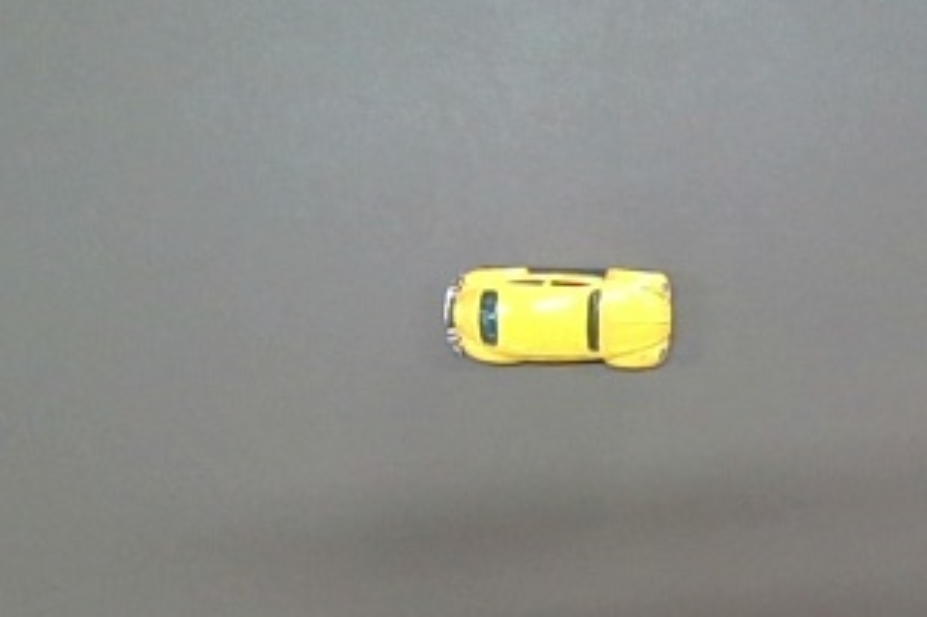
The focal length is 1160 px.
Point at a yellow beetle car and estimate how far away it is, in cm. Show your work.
Position in the image: (505, 317)
Endpoints: (445, 318), (672, 318)
Size in pixels = 672 - 445 = 227 px
Actual size ≈ 10.9 cm
Distance = focal length · actual size / size in pixels = 1160 · 10.9 / 227 = 55.7 cm
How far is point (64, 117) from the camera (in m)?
0.551
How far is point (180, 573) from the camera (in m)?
0.594
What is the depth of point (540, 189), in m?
0.566
